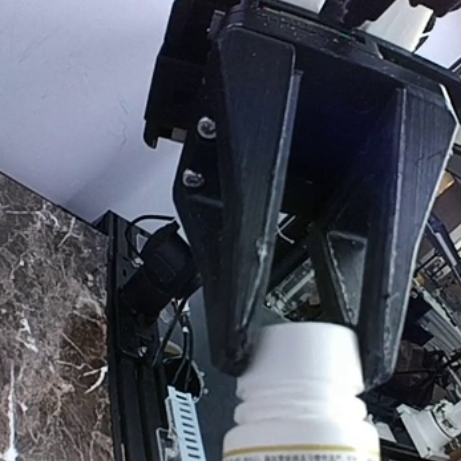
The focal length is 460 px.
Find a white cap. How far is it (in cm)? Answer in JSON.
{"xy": [295, 352], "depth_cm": 9.1}
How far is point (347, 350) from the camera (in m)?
0.096
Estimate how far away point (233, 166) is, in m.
0.097
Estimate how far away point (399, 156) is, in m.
0.112
